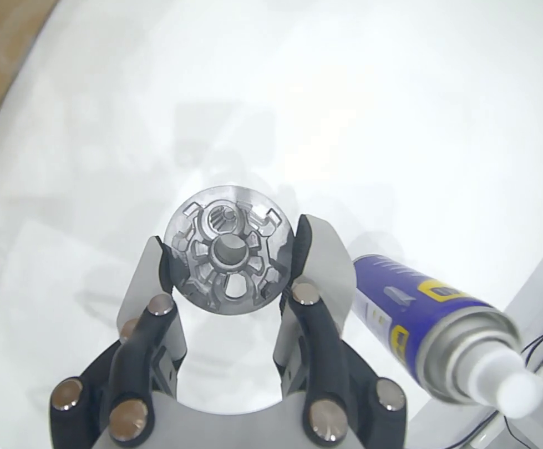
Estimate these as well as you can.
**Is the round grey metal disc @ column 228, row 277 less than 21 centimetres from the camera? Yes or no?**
yes

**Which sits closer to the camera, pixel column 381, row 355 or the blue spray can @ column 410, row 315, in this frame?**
The nearer one is the blue spray can @ column 410, row 315.

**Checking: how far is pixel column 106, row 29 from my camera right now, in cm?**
16.3 centimetres, roughly.

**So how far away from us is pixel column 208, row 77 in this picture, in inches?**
Somewhere near 6.8 inches.

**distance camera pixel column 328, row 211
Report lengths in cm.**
Estimated at 19.3 centimetres.

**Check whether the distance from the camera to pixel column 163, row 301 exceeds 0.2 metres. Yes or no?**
no

